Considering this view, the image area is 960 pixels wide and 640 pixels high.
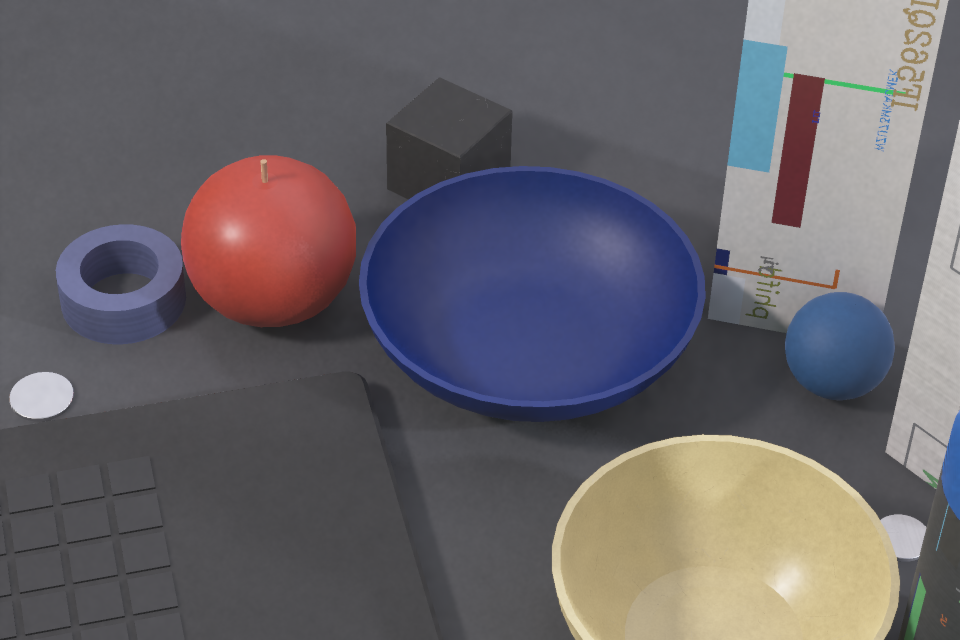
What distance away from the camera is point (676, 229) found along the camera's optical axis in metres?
0.884

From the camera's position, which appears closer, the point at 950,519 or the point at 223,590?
the point at 950,519

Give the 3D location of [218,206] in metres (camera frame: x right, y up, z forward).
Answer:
(-0.103, 0.045, 0.854)

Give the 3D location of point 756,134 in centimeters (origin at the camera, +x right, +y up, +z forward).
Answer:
(10.5, 7.0, 82.5)

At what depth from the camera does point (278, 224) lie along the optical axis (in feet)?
2.780

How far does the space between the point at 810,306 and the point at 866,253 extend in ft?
0.100

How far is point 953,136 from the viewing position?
3.232 ft

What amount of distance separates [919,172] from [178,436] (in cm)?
35.6

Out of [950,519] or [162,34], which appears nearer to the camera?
[950,519]

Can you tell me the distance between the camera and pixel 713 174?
0.964m

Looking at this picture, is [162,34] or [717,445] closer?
[717,445]

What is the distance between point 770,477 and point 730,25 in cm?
31.8

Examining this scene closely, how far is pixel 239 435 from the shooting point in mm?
833

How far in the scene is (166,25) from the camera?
1033 millimetres

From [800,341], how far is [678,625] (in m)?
0.132

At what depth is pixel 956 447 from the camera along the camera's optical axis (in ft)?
2.230

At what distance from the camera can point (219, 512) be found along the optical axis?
0.806 meters

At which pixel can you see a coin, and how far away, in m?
(905, 536), 0.817 m
